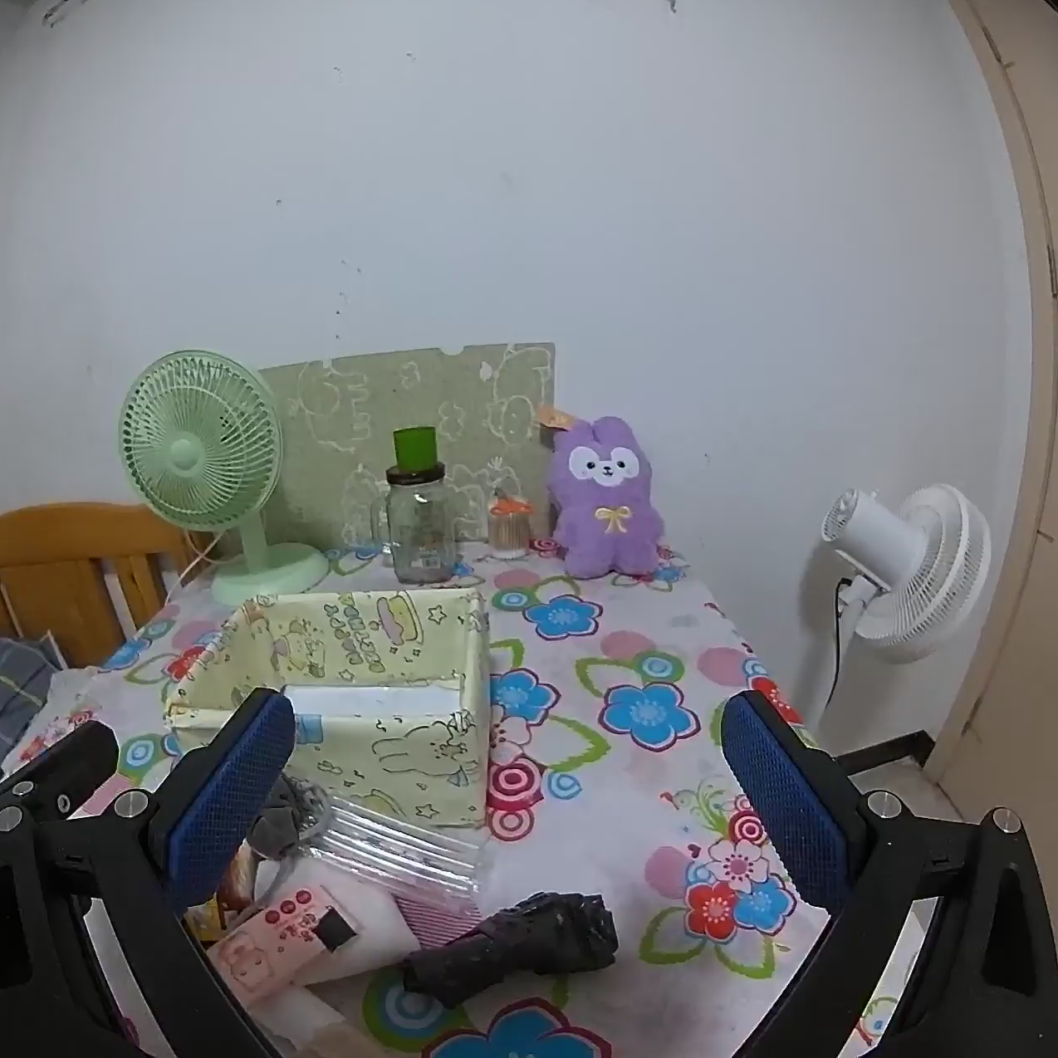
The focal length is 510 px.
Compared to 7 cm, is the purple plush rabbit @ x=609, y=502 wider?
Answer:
yes
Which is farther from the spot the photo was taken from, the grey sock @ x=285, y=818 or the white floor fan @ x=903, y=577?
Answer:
the white floor fan
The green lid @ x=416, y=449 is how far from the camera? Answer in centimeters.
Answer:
58.1 cm
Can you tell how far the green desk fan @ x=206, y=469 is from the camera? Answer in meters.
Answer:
0.481 m
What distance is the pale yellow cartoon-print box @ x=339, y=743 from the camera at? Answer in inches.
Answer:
10.0 in
